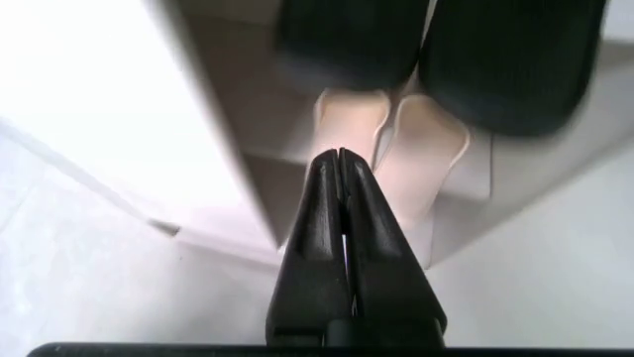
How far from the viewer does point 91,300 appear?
68.1 centimetres

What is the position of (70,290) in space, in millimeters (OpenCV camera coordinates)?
(-531, 246, 694)

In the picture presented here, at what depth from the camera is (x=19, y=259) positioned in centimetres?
73.6

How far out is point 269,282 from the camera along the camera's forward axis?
2.195ft

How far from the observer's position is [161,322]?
65.3 cm

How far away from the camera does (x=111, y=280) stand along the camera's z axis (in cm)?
70.1

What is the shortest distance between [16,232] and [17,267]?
0.313ft

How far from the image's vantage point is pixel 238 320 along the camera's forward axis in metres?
0.65

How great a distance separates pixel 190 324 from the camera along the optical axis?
0.65 metres

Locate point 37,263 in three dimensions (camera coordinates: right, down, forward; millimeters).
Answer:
(-635, 196, 729)

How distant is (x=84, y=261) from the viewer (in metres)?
0.73

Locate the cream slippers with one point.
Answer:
(426, 149)
